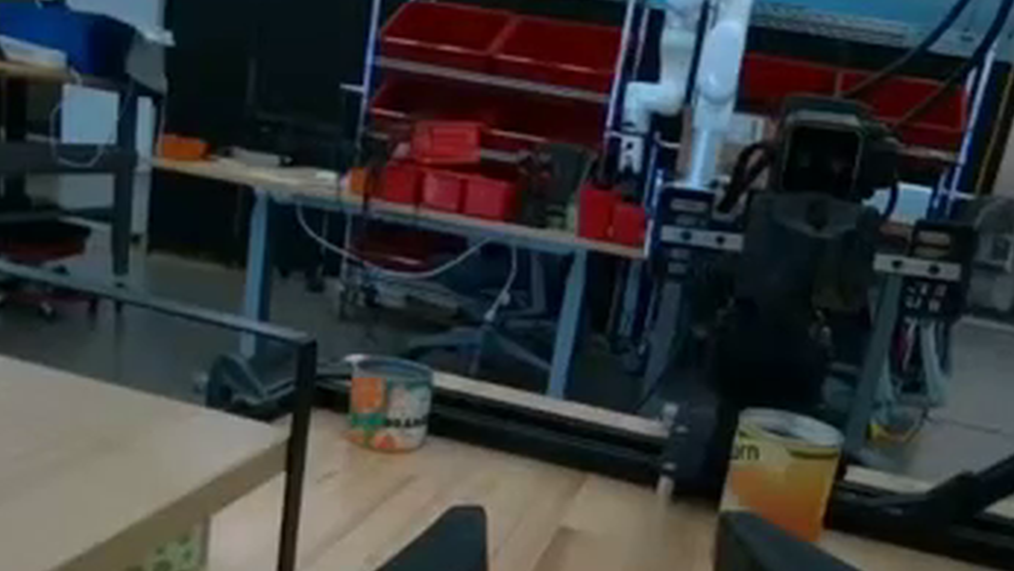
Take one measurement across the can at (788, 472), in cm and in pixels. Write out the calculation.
True size ≈ 6.3 cm
Edge pixels: (731, 457), (830, 484)
Apparent size = √((830 - 731)² + (484 - 457)²) = 103 px
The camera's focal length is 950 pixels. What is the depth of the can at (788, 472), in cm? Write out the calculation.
Distance from the camera = focal length × true size / apparent size = 950 × 6.3 / 103 = 58.1 cm
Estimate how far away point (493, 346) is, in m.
3.961
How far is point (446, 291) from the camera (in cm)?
390.2
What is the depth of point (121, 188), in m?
4.168
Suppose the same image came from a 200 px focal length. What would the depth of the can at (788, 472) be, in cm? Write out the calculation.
Distance from the camera = focal length × true size / apparent size = 200 × 6.3 / 103 = 12.2 cm
